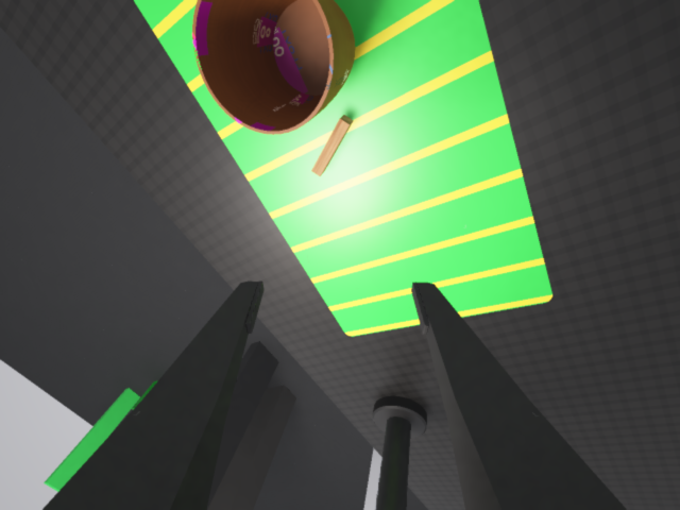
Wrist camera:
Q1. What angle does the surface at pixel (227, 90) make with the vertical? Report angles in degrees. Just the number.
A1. 2

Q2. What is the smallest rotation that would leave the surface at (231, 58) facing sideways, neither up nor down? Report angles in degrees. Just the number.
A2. 4

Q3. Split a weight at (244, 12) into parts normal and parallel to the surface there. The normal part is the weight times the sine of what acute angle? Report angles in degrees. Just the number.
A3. 5

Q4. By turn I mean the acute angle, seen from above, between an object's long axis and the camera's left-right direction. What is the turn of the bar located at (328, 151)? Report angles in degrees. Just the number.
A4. 60

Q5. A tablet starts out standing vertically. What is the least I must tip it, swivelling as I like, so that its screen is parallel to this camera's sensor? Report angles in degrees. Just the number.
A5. 53

